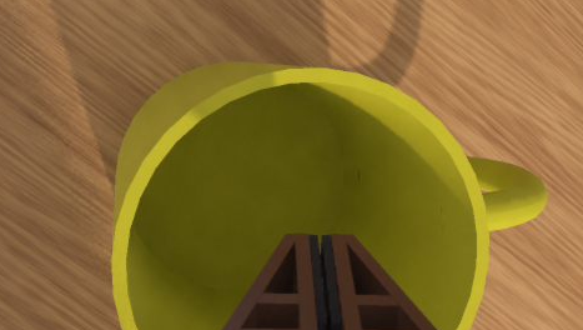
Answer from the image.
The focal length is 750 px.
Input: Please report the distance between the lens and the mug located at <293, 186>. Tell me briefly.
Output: Seen from the camera, the mug located at <293, 186> lies at a depth of 27.3 cm.
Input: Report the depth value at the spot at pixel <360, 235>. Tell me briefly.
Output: The estimated depth of the spot at pixel <360, 235> from the camera is 25.0 cm.
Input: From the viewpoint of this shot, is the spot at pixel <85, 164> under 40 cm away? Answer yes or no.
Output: yes
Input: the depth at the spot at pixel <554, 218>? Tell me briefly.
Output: The range from the camera to the spot at pixel <554, 218> is 30.3 cm.
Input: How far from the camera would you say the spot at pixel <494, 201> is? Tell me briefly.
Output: The camera is separated from the spot at pixel <494, 201> by 19.0 cm.
